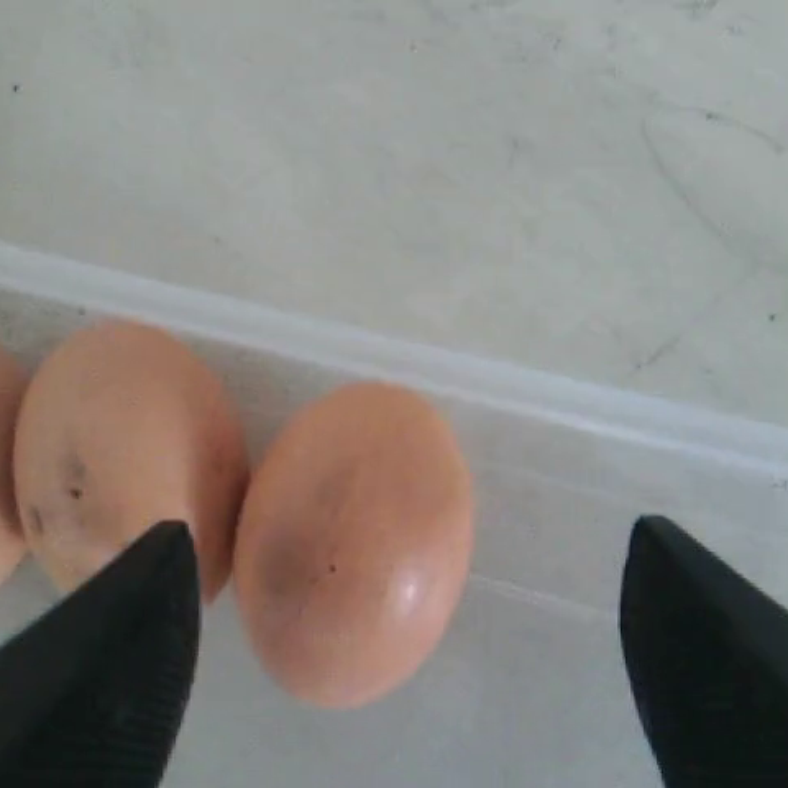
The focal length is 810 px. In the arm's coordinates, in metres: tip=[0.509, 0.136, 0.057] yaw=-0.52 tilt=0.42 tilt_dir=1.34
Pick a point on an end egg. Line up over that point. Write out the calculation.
End egg: pixel (355, 544)
Where the gripper would land: (415, 564)
Offset right in the picture ≈ -0.010 m
Offset up in the picture ≈ 0.003 m
Picture right, in the arm's axes = (cos(yaw), sin(yaw)) = (cos(-0.52), sin(-0.52)) = (0.868, -0.497)
Picture up, in the arm's axes = (-sin(yaw), cos(yaw)) = (0.497, 0.868)
Move = offset right · picture right + offset up · picture up = -0.010 · (0.868, -0.497) + 0.003 · (0.497, 0.868) = (-0.007, 0.008) m
New position = tip + move = (0.509, 0.136) + (-0.007, 0.008) = (0.502, 0.144) m
Distance to move = √((-0.007)² + 0.008²) = 0.011 m
Lined up already (within 0.02 m)? 0.011 < 0.02, so yes
